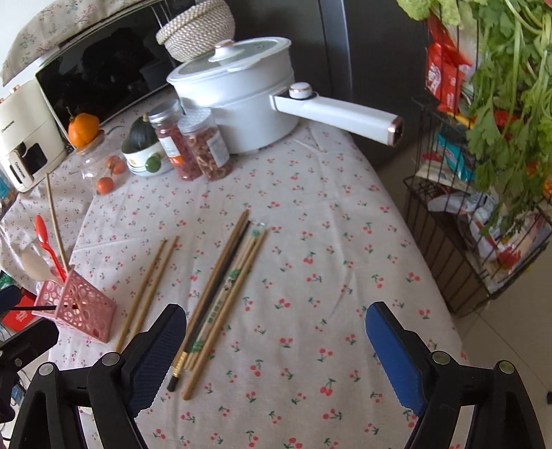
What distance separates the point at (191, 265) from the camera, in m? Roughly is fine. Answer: roughly 0.34 metres
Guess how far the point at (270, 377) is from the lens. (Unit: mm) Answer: roughly 230 millimetres
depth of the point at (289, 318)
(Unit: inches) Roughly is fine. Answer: roughly 11 inches
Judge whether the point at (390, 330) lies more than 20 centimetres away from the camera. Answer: no
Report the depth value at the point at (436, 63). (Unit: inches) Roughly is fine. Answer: roughly 10 inches
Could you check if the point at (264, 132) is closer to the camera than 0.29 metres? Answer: no
